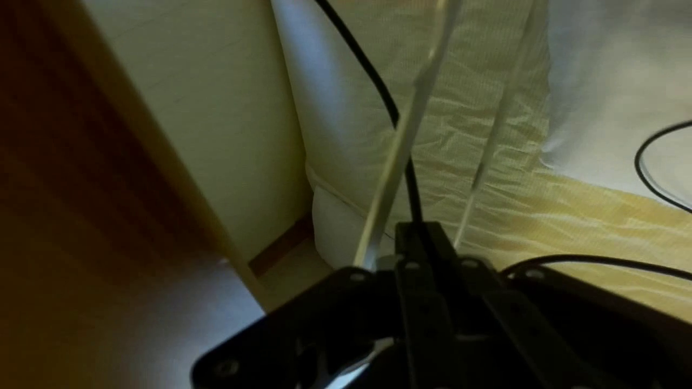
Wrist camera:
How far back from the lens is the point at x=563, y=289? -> ~0.111 m
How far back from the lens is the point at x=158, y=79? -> ~1.064 m
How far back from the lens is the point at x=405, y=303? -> ~0.100 m
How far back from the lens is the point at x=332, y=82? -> ~1.116 m
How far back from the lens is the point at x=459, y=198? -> ~1.058 m
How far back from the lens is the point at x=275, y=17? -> ~1.129 m
